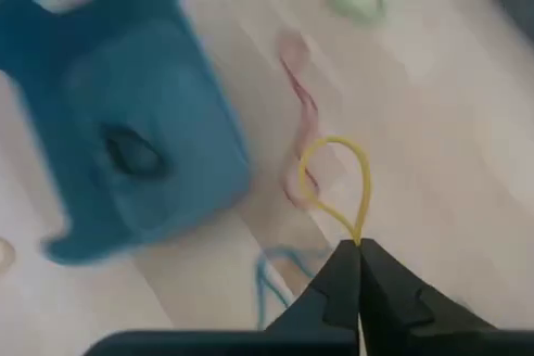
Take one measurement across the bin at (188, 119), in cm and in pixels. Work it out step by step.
Physical span ~ 13.8 cm
Opposite edges: (36, 135), (212, 69)
Span in the image = sqrt((212 - 36)**2 + (135 - 69)**2) = 188 px
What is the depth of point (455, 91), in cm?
30.0
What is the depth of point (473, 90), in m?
0.300
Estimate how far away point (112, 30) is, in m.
0.298
